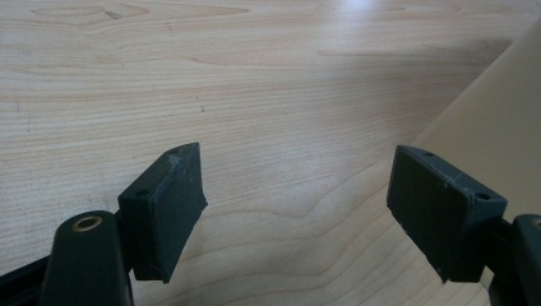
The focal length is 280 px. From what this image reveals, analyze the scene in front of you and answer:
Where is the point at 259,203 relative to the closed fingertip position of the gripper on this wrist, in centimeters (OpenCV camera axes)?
(-1.5, 1.6, 1.4)

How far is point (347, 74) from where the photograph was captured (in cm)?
19.8

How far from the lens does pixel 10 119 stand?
0.121 metres

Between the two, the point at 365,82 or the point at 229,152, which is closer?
the point at 229,152

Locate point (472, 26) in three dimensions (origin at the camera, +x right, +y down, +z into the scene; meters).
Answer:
(0.223, -0.140, 0.303)

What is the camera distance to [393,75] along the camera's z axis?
21.1 cm

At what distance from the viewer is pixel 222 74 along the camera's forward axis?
0.549 feet

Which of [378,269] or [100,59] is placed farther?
[100,59]

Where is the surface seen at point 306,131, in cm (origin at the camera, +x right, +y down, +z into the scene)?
(2.1, -1.2, 15.8)

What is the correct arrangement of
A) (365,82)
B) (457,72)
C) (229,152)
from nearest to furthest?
(229,152) → (365,82) → (457,72)

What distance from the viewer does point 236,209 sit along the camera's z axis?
0.404ft

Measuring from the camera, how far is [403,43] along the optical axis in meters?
0.242

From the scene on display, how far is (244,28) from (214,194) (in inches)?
5.12

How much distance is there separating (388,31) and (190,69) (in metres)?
0.186

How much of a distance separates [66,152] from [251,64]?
11.2cm

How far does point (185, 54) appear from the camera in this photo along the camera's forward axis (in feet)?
0.555

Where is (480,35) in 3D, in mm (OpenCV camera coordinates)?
(225, -127, 294)

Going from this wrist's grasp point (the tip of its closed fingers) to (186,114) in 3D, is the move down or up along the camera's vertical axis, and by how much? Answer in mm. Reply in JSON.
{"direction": "up", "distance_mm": 28}

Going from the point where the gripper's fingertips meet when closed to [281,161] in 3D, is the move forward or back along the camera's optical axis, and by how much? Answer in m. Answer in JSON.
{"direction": "forward", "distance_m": 0.029}

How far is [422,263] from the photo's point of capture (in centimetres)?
13.0

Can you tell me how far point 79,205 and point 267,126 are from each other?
93mm

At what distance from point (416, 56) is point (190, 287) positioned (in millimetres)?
243

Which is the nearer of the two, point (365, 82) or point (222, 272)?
point (222, 272)

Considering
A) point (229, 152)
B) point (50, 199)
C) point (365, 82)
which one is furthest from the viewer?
point (365, 82)

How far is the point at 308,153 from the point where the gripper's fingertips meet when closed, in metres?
0.039

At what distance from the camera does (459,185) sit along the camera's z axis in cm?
6.9
